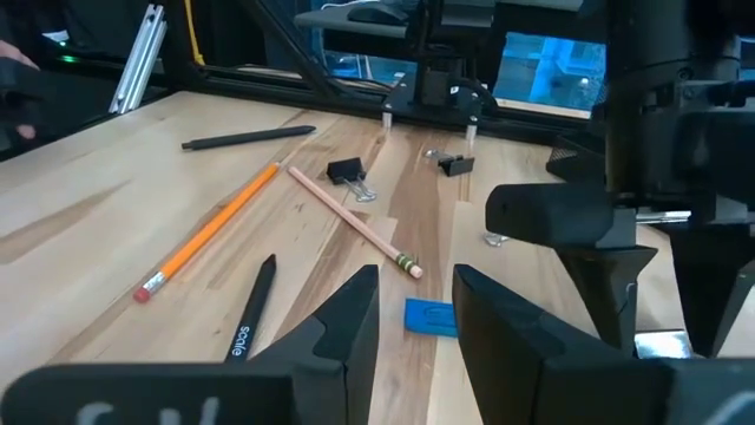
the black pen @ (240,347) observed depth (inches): 7.6
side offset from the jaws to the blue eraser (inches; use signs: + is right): +0.6
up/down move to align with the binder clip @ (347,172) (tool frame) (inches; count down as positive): +1.4
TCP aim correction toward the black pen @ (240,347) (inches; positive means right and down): -3.3, +3.0
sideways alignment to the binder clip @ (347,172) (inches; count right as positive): -1.8
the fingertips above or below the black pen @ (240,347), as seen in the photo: above
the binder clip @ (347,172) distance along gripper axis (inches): 9.8
